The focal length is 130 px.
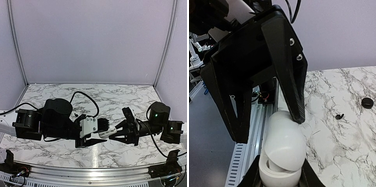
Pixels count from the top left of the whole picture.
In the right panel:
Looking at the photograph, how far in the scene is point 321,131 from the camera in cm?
38.2

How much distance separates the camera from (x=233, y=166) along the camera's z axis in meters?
0.318

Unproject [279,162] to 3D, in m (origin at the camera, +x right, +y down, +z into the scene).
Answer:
(-0.001, 0.033, 0.058)

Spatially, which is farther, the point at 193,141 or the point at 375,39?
the point at 375,39

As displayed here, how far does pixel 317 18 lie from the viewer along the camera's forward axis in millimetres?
620

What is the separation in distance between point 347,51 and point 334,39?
11.7 centimetres

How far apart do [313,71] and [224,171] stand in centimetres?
62.0

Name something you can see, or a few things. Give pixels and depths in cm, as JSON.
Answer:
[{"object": "white charging case", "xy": [282, 148], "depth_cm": 6.0}]

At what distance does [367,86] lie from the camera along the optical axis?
0.530 meters

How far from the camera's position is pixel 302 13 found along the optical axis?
60.6cm

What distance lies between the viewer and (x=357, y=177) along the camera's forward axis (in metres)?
0.243

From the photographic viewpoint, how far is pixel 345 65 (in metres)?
0.771

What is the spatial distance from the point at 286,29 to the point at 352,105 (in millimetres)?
450

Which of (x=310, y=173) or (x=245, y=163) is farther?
(x=245, y=163)

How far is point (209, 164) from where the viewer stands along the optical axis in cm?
32.2

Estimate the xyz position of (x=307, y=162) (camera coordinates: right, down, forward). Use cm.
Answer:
(1.7, 4.5, 8.0)

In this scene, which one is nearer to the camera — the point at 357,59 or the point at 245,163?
the point at 245,163

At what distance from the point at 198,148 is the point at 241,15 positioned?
0.446 meters
